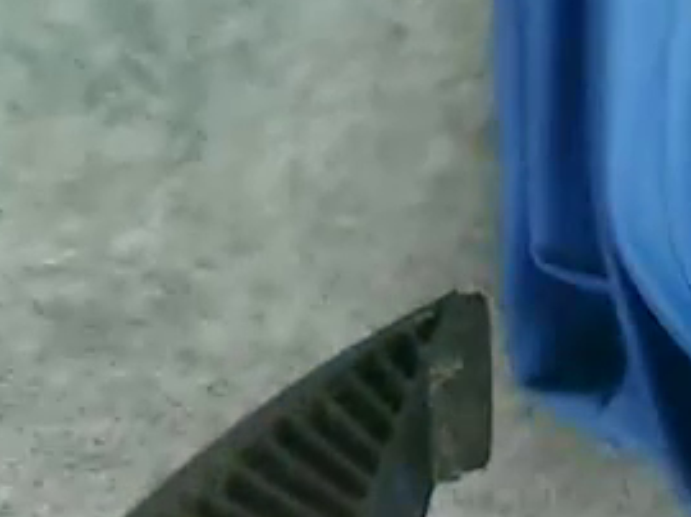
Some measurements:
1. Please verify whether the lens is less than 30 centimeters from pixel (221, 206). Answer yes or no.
Yes
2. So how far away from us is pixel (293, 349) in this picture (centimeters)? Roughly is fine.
That's 17 centimeters.
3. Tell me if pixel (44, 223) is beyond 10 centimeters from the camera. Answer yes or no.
Yes
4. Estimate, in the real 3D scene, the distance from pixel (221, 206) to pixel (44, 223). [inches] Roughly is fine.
About 1 inch apart.
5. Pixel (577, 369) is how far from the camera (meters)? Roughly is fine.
Estimated at 0.16 meters.
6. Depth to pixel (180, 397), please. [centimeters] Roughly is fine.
About 18 centimeters.
